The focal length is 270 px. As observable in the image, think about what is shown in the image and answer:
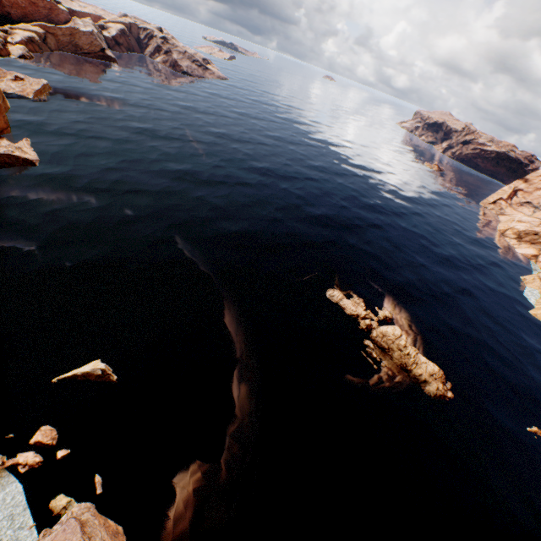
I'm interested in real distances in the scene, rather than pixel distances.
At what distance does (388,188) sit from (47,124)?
262ft

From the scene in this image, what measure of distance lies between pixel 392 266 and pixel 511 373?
20963mm

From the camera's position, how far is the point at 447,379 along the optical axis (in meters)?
31.7

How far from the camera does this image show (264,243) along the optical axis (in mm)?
41469

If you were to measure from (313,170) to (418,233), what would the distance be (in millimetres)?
30416

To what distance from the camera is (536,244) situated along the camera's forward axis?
2709 inches

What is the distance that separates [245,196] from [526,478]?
50.8 meters

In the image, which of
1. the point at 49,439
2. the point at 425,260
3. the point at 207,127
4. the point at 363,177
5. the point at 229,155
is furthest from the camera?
the point at 363,177

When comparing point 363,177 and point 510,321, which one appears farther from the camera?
point 363,177

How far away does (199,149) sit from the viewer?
6084cm

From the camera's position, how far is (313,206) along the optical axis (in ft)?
182

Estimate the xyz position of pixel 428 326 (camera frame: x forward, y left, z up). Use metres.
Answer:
(37.78, -22.14, -7.85)

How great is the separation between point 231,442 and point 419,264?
4474cm

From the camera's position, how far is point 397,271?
151 feet

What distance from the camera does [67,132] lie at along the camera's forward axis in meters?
49.8

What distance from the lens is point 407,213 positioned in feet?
221

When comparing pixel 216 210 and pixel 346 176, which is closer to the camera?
pixel 216 210

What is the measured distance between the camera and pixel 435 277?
158 feet

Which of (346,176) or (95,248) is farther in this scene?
(346,176)

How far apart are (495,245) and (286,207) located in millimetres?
56157

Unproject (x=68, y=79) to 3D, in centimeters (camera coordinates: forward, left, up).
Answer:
(7031, 5240, 4955)

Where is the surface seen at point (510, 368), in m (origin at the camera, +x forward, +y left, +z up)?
(36.03, -31.92, -13.12)

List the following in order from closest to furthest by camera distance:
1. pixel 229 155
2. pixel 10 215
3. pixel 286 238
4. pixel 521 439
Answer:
pixel 521 439
pixel 10 215
pixel 286 238
pixel 229 155
